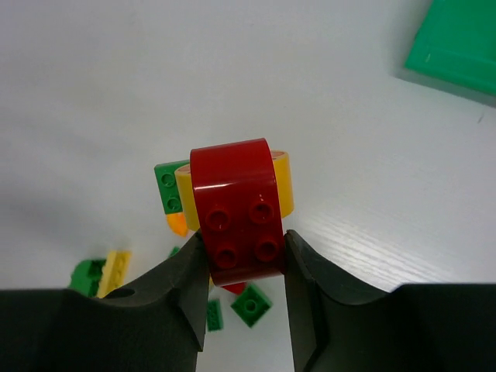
> To centre the green square lego at pixel <164, 170> in the photo, should the green square lego at pixel <164, 170> be slid right or left, as seen from the camera? Format: JSON
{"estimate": "right"}
> Which side edge of the image is the green square lego at pixel <164, 170> not close to, left or right? Format: JSON
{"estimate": "right"}
> If a flash went off at the camera, which object would its light reach first, the red lego at pixel <233, 176> or the green square lego at pixel <164, 170>? Format: JSON
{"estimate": "the red lego"}
